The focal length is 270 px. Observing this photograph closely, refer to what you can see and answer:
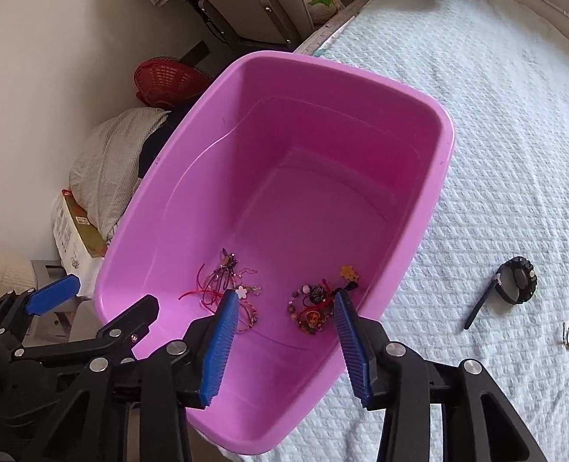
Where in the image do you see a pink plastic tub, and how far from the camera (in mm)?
(445, 145), 177 mm

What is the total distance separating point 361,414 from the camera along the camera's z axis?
295 millimetres

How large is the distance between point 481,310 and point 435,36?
0.560 metres

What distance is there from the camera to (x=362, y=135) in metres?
0.292

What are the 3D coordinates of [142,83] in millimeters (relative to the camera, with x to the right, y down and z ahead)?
(-547, -571, 804)

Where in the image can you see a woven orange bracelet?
(224, 284)

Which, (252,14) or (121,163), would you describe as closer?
(252,14)

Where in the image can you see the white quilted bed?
[522,158]

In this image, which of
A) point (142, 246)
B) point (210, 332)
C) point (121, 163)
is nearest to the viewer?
point (210, 332)

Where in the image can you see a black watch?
[514,281]

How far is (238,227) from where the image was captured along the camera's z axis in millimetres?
411

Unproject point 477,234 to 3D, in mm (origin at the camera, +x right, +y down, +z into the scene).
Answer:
(278, 3, 310)

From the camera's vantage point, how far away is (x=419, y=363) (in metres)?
0.067

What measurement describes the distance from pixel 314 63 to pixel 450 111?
28.2 cm

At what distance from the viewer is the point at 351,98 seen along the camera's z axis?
246mm

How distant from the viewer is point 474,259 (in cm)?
30.5

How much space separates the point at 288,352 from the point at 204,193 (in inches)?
9.68

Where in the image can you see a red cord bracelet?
(315, 303)

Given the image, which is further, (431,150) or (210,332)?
(431,150)

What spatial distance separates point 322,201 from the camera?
0.388m

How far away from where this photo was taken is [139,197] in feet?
0.821

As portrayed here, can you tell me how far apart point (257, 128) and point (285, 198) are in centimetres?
11.7
